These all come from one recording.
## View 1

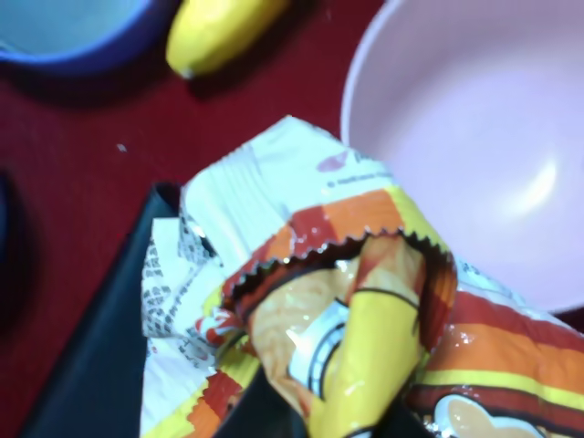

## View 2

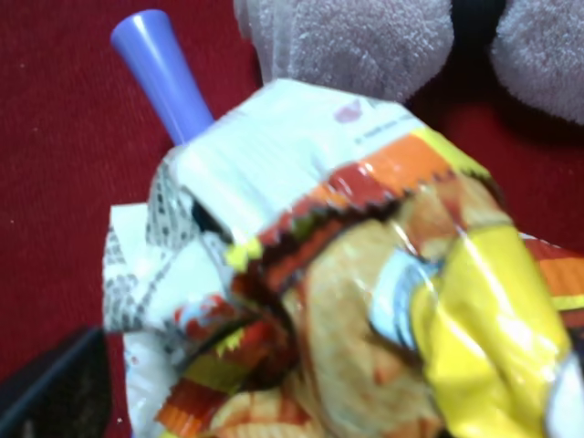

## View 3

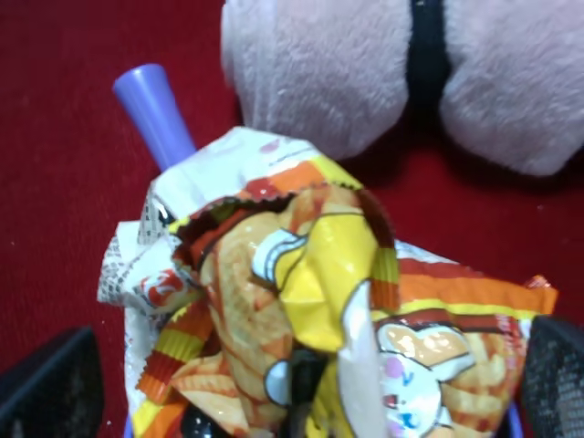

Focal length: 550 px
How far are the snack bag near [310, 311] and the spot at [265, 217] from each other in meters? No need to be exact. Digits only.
0.03
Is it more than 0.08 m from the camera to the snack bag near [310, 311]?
yes
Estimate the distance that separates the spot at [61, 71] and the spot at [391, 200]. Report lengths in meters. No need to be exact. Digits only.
0.19
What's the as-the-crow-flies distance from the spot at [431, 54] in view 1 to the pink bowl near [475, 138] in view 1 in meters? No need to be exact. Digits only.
0.06
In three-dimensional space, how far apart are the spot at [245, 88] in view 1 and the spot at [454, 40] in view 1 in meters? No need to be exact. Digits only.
0.11
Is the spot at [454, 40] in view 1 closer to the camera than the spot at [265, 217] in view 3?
no
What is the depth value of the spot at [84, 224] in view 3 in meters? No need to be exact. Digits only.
0.27
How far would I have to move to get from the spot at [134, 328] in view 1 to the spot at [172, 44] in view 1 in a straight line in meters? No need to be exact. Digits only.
0.15
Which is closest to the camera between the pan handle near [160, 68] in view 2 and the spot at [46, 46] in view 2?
pan handle near [160, 68] in view 2
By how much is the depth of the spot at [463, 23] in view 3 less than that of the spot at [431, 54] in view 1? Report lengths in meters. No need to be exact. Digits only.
0.04
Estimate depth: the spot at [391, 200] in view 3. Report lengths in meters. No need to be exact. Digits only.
0.27
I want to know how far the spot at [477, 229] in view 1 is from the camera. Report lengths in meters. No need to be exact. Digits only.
0.30
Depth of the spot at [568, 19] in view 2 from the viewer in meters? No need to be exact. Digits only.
0.19
